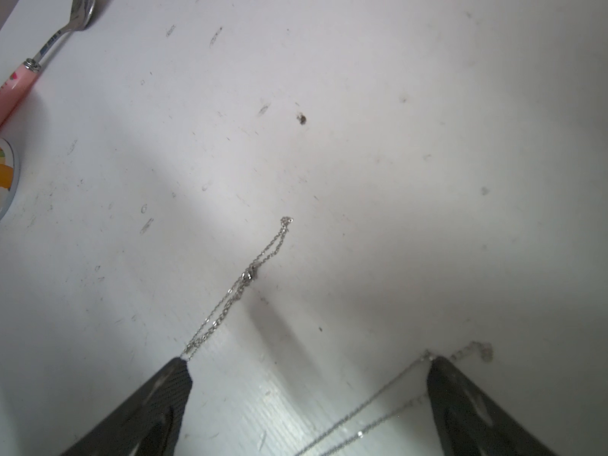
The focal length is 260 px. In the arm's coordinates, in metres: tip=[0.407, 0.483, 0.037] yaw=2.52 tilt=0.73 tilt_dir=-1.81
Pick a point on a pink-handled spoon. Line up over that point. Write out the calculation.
Pink-handled spoon: at (12, 91)
Where the gripper would land: (324, 357)
Offset right in the image ≈ -0.259 m
Offset up in the image ≈ 0.170 m
Image right, in the arm's axes = (cos(yaw), sin(yaw)) = (cos(2.52), sin(2.52)) = (-0.813, 0.582)
Image up, in the arm's axes = (-sin(yaw), cos(yaw)) = (-0.582, -0.813)
Move = offset right * image right + offset up * image up = -0.259 * (-0.813, 0.582) + 0.170 * (-0.582, -0.813) = (0.112, -0.289) m
Target = tip + move = (0.407, 0.483) + (0.112, -0.289) = (0.519, 0.194) m
Length of the move = sqrt(0.112^2 + (-0.289)^2) = 0.310 m
Already lined up (within 0.02 m)? 0.310 >= 0.02, so no
